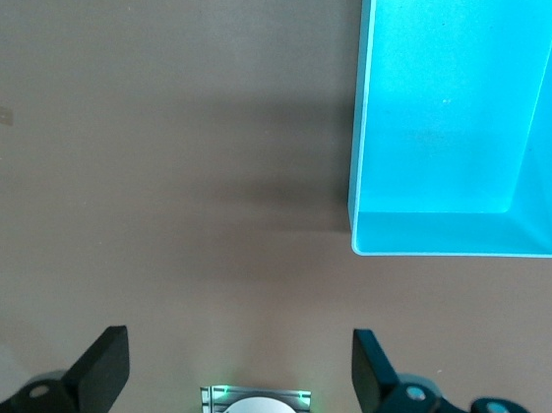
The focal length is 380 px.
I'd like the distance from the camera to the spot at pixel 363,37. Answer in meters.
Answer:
0.391 m
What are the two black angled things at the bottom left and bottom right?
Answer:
Gripper fingers
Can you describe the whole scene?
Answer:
A plain, slightly shiny brownish-grey surface fills most of the view, with soft shadows across it. An empty bright blue bin is partly in view at the upper right. Two black gripper fingers reach in from the bottom corners, with a white rounded part and a metallic piece between them.
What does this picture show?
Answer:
It shows an empty bright blue bin on a plain brownish-grey surface, with two dark gripper fingers at the bottom edge.
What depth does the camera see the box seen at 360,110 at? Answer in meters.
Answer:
0.393 m
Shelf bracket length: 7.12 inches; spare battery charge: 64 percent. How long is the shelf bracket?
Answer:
7.12 inches
